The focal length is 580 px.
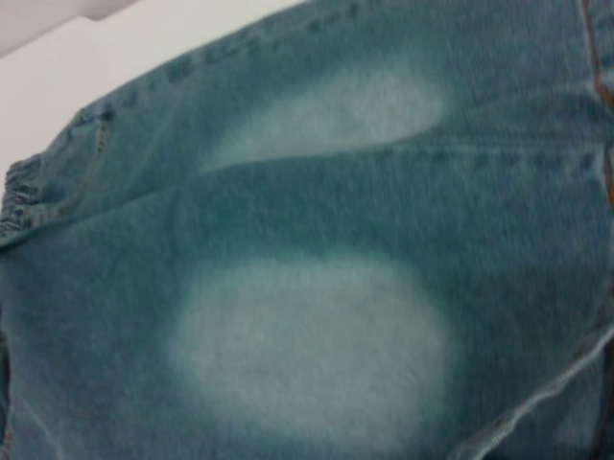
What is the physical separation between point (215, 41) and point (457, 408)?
1.035 feet

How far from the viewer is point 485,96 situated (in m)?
0.291

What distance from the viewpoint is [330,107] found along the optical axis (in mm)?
347

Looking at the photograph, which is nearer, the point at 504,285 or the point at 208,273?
the point at 504,285

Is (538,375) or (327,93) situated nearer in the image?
(538,375)

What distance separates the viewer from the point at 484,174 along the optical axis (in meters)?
0.264

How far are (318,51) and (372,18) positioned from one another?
0.039 m

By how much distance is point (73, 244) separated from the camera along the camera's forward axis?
16.26 inches

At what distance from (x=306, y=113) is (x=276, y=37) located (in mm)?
75

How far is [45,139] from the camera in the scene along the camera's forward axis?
1.748 feet

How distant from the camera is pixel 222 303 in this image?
13.18 inches

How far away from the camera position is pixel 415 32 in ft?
1.091

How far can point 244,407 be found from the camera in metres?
0.304

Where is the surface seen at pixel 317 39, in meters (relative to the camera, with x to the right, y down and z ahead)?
(0.002, -0.123, 0.375)

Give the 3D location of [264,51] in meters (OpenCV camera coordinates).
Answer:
(-0.034, -0.124, 0.399)

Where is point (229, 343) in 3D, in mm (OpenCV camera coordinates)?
(-46, 62, 323)

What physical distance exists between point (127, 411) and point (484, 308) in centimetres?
22.0

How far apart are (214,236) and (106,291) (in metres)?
0.098

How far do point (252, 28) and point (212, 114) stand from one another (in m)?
0.069

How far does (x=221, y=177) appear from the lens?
0.347 meters

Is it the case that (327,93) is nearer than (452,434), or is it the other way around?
(452,434)
